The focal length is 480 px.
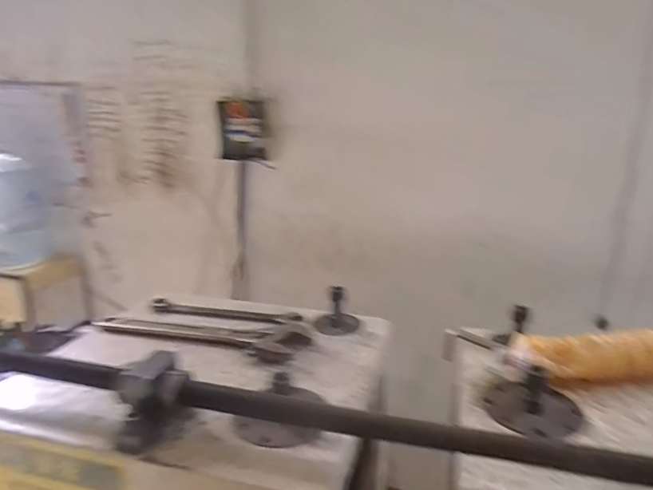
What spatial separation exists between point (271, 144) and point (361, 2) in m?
0.708

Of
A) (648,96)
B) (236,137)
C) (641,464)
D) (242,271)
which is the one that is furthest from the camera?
(242,271)

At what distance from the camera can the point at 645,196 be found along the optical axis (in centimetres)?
140.5

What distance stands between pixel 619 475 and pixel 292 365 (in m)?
0.327

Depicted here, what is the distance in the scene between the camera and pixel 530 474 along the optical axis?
39.1 cm

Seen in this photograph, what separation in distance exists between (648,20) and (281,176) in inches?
48.68

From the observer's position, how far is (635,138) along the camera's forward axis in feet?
4.585

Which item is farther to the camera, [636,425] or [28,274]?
[28,274]

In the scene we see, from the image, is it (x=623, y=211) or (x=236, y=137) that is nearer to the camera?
(x=623, y=211)

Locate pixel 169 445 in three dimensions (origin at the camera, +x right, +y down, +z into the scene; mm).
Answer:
(-136, 175, 417)

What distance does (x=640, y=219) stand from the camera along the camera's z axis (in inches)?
55.91

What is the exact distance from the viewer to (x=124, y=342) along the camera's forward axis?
0.660 meters

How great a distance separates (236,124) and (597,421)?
4.822 ft

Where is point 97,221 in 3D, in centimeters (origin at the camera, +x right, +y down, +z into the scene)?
(-95.6, -9.8, 200.4)

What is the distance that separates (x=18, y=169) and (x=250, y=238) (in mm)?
915

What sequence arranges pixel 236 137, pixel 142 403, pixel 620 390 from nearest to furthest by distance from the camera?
pixel 142 403 < pixel 620 390 < pixel 236 137

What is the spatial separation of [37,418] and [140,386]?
0.146 meters

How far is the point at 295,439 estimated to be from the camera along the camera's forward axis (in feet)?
1.431

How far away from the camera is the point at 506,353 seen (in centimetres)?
52.0

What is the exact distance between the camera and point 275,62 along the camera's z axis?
1751 millimetres

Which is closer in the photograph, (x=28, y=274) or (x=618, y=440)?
(x=618, y=440)

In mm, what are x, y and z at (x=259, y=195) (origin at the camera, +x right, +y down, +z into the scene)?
(-246, -184, 1769)

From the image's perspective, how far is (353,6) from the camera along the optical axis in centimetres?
188.4
